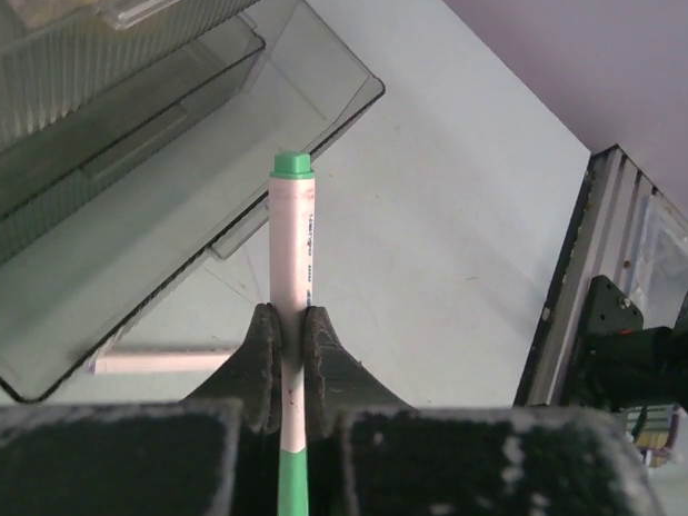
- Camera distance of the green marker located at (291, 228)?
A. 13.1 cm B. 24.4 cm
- A. 13.1 cm
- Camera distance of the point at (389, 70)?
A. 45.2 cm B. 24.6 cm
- A. 45.2 cm
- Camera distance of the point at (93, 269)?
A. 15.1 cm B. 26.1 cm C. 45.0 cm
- B. 26.1 cm
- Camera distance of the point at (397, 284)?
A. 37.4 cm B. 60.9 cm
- A. 37.4 cm
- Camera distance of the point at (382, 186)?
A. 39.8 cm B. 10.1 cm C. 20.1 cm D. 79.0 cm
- A. 39.8 cm
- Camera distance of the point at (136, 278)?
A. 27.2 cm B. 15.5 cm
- A. 27.2 cm
